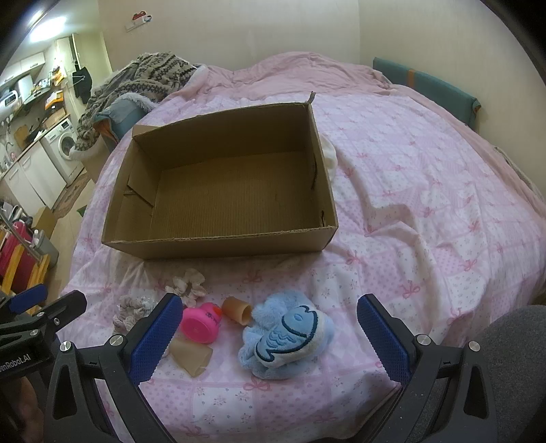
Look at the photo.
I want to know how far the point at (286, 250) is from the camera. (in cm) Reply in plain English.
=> The estimated depth of the point at (286, 250) from the camera is 25.2 cm.
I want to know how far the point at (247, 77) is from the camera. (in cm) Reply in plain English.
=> The estimated depth of the point at (247, 77) from the camera is 111.3 cm.
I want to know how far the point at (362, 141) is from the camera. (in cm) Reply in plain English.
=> The estimated depth of the point at (362, 141) from the camera is 43.6 cm.
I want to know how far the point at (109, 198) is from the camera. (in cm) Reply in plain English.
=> The estimated depth of the point at (109, 198) from the camera is 37.2 cm.
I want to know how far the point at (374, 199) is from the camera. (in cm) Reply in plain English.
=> The estimated depth of the point at (374, 199) from the camera is 31.5 cm.
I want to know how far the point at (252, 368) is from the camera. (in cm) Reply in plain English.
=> The estimated depth of the point at (252, 368) from the camera is 16.3 cm.
